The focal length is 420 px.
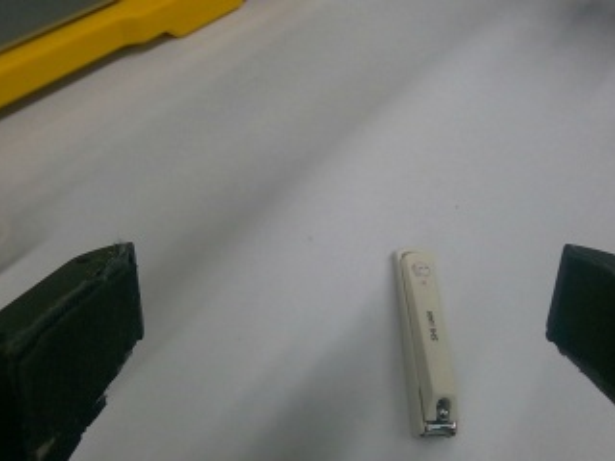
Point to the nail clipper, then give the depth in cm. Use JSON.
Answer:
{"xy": [423, 346], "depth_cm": 14.6}

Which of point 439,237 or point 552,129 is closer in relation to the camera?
point 439,237

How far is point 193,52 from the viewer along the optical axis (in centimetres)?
23.8

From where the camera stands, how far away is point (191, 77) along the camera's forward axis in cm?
22.7

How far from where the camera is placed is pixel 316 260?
0.573 feet

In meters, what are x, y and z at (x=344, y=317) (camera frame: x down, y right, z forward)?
(0.034, 0.015, 0.163)

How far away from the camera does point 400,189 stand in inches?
7.92

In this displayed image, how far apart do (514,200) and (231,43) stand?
0.592 ft

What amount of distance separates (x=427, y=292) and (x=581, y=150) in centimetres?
14.6

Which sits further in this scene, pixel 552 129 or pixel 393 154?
pixel 552 129

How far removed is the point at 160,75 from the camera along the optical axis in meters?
0.224

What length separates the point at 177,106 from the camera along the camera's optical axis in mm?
213

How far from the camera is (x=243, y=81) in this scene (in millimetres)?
230

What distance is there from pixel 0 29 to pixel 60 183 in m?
0.070

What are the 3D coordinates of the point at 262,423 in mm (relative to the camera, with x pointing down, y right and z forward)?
(65, -15, 139)

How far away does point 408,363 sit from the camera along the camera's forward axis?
0.152m

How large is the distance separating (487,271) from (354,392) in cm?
8.1
